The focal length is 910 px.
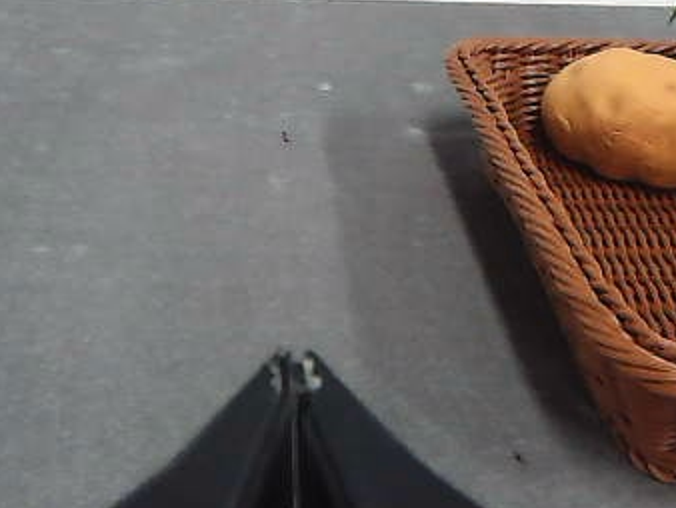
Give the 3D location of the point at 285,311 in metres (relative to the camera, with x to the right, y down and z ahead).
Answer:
(-0.021, 0.023, 0.364)

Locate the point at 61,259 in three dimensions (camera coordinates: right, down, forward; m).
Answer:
(-0.118, 0.002, 0.381)

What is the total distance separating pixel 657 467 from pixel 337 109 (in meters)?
0.300

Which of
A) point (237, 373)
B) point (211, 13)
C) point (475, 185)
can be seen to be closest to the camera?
point (237, 373)

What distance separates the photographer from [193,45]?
24.33 inches

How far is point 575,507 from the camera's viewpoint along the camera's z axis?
29.2 centimetres

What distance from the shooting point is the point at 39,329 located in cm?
34.1

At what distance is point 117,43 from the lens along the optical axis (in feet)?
2.010

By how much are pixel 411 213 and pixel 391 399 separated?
13.4 centimetres

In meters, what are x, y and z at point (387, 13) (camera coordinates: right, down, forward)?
(0.039, -0.190, 0.708)

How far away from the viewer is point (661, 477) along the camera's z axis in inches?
11.82

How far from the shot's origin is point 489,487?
29.5 cm

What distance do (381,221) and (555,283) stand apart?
14.1cm

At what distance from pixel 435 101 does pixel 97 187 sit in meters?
0.225

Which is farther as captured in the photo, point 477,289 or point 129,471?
point 477,289

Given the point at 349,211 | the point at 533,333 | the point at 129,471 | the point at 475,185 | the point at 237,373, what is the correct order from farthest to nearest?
the point at 475,185 → the point at 349,211 → the point at 533,333 → the point at 237,373 → the point at 129,471

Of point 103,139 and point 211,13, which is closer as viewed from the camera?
point 103,139

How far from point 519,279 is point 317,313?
0.304 feet

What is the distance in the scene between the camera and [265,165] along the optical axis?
18.45 inches

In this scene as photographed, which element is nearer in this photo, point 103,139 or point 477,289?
point 477,289

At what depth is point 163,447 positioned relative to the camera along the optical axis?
29.6 centimetres

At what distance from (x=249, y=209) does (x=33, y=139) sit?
0.133 meters

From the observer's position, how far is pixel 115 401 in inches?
12.29
